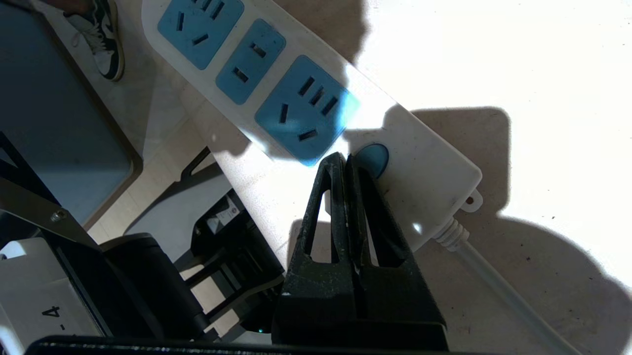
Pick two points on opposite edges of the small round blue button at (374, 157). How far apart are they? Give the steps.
Physical size ≈ 1.2 cm
Edge pixels: (364, 148), (385, 168)
Size in pixels = √((385 − 364)² + (168 − 148)²) = 29 px
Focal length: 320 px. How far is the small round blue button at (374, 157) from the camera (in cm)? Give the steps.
Distance = focal length × physical size / size in pixels = 320 × 1.2 / 29 = 13.2 cm
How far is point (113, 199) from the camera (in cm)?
121.5
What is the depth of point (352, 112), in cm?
13.3
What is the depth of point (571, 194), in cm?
12.6
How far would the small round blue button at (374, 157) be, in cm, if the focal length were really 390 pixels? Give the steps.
Distance = focal length × physical size / size in pixels = 390 × 1.2 / 29 = 16.1 cm
